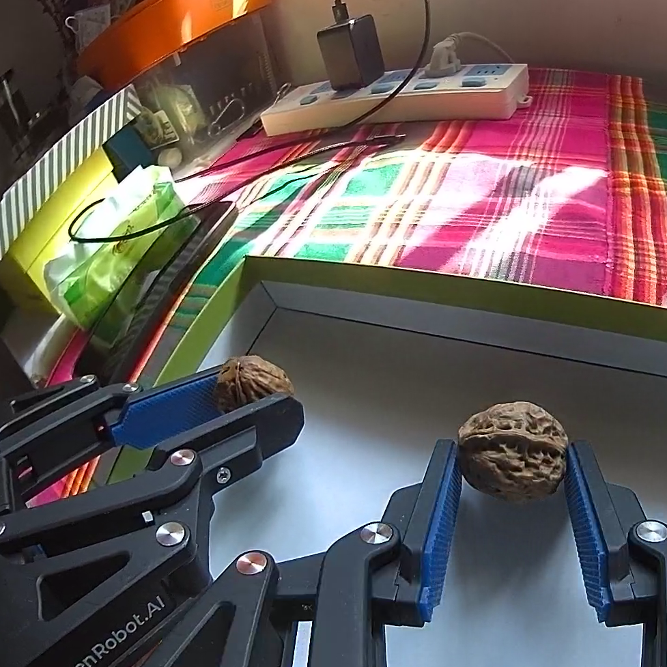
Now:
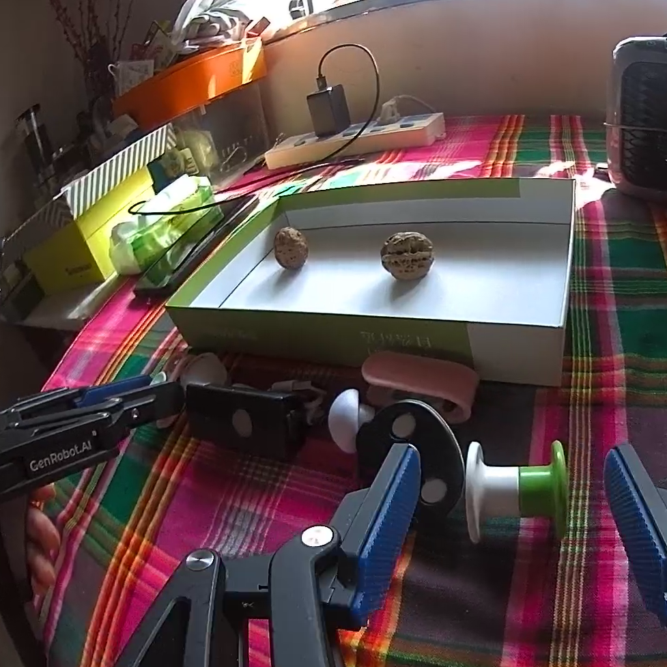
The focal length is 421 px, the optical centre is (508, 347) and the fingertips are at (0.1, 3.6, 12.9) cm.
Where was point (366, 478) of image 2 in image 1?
out of view
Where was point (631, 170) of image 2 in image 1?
out of view
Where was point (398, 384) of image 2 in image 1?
out of view
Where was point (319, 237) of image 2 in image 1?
[325, 337]
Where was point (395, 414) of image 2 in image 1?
out of view
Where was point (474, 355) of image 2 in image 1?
out of view
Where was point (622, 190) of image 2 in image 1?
out of view
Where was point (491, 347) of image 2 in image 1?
out of view
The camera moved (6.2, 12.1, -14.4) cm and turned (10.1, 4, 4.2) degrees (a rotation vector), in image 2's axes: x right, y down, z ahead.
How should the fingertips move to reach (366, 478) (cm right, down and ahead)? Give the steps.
In image 1: out of view, so can't triangulate
Estimated depth: about 14.6 cm
Right of the camera: about -5.3 cm
Down from the camera: about 4.9 cm
Offset = (right, down, depth) - fingertips = (-5.3, 4.9, 14.6) - (0.1, 3.6, 12.9) = (-5.4, 1.3, 1.7) cm
If I closed now, would that point be between the fingertips? no
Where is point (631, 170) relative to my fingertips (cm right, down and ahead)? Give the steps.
In image 1: out of view, so can't triangulate
Estimated depth: about 28.7 cm
Right of the camera: about 9.3 cm
Down from the camera: about -13.3 cm
Offset = (right, down, depth) - fingertips = (9.3, -13.3, 28.7) - (0.1, 3.6, 12.9) = (9.2, -16.9, 15.8) cm
If I closed now, would that point be between the fingertips? no
